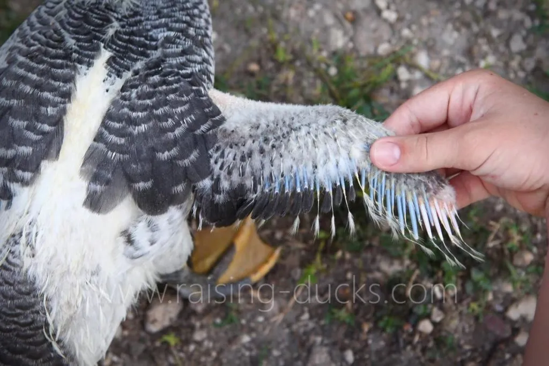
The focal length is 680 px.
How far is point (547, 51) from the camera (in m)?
0.492
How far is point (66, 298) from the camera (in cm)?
34.0
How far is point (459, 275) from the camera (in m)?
0.451
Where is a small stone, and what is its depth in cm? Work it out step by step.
Position in the image: (162, 313)
Edges: (145, 329), (178, 298)
Apparent span = sqrt((178 - 145)^2 + (329 - 298)^2) = 45 px
Real span ≈ 3.0 cm
Depth = focal length * real span / apparent span = 680 * 3.0 / 45 = 45.3 cm
